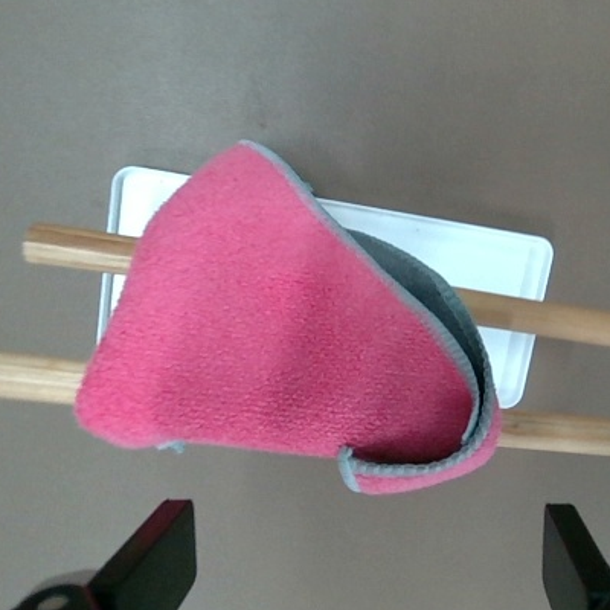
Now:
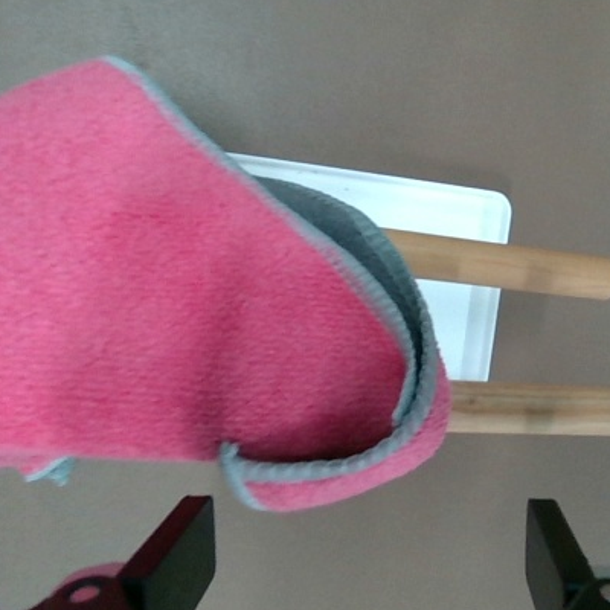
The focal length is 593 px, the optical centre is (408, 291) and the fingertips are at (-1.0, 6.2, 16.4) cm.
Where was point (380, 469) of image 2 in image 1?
[449, 472]
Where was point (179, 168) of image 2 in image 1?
[314, 243]
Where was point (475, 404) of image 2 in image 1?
[517, 428]
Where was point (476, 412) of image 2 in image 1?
[518, 434]
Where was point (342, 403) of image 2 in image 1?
[425, 424]
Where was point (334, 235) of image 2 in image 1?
[421, 296]
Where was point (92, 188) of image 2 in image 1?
[256, 258]
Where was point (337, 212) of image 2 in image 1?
[423, 276]
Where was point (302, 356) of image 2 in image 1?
[400, 389]
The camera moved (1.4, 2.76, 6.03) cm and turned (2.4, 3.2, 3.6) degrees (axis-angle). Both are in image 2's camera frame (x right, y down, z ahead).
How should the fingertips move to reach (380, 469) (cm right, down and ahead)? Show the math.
Same point in image 1: (449, 472)
Lens distortion: small
With the camera's turn undone = (449, 472) rotated by (-2.4, -3.2, -3.6) degrees = (428, 497)
Shift in x = 428 - 380 = 48 px
Pixels from centre = 428 - 408 = 20 px
Depth = (focal length * move right - pixels from centre * move ahead) / shift = (593 * 1.4 - 20 * 6.03) / 48 = (830.2 - 120.6) / 48 = 709.6 / 48 = 14.8 cm
Right of the camera = (x - centre x) * depth / focal length = (380 - 408) * 14.8 / 593 = -0.7 cm
Down from the camera = (y - centre y) * depth / focal length = (469 - 291) * 14.8 / 593 = 4.4 cm
From the fingertips = (right, down, depth) - fingertips = (-0.7, 4.4, 14.8) - (-1.0, 6.2, 16.4) = (0.3, -1.8, -1.6) cm
Between the fingers? no
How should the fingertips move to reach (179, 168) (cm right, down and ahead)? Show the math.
Same point in image 1: (314, 243)
Lens distortion: small
With the camera's turn undone = (314, 243) rotated by (-2.4, -3.2, -3.6) degrees = (278, 275)
Shift in y = 275 - 168 = 107 px
Pixels from centre = 275 - 291 = -16 px
Depth = (focal length * move down - pixels from centre * move ahead) / shift = (593 * 2.76 - (-16) * 6.03) / 107 = (1636.68 - (-96.48)) / 107 = 1733.16 / 107 = 16.2 cm
Right of the camera = (x - centre x) * depth / focal length = (179 - 408) * 16.2 / 593 = -6.3 cm
Down from the camera = (y - centre y) * depth / focal length = (168 - 291) * 16.2 / 593 = -3.4 cm
From the fingertips = (right, down, depth) - fingertips = (-6.3, -3.4, 16.2) - (-1.0, 6.2, 16.4) = (-5.3, -9.6, -0.2) cm
Between the fingers? no
